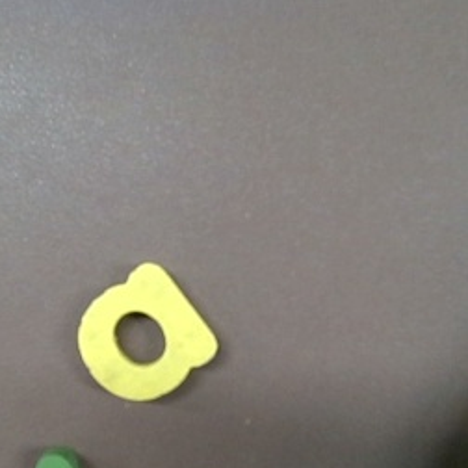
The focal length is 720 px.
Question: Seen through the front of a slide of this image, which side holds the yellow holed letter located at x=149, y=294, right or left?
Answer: left

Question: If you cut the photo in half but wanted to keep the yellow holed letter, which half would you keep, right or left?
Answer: left

